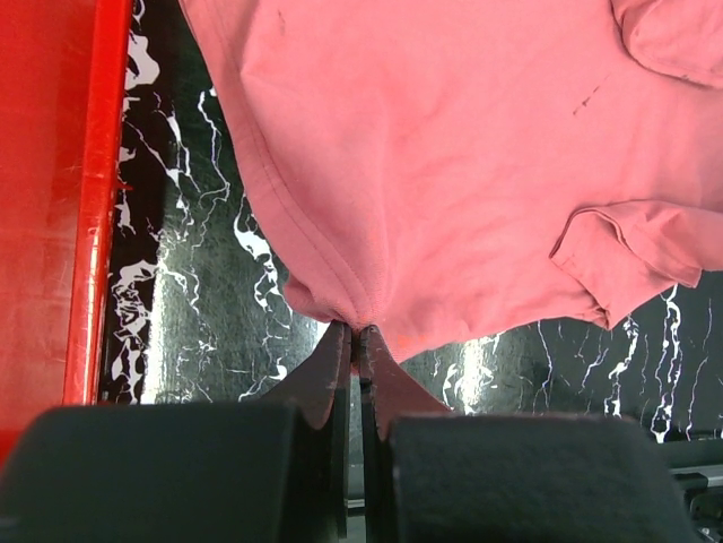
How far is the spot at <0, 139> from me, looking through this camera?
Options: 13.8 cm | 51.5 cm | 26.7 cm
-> 26.7 cm
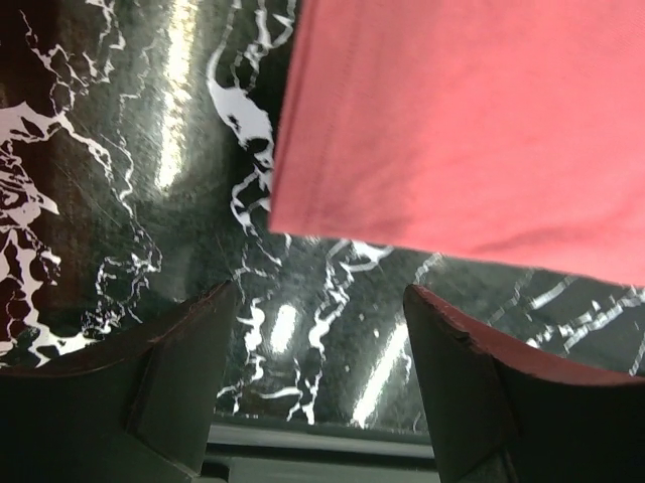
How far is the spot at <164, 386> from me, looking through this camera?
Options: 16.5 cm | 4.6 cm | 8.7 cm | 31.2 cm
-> 8.7 cm
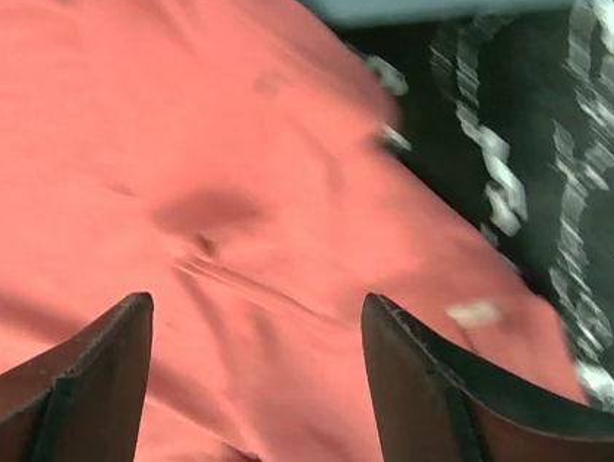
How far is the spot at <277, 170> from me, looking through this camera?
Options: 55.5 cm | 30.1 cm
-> 30.1 cm
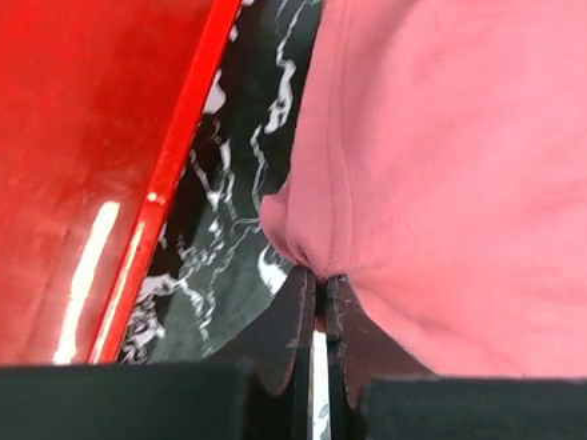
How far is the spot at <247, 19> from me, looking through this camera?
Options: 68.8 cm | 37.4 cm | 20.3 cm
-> 37.4 cm
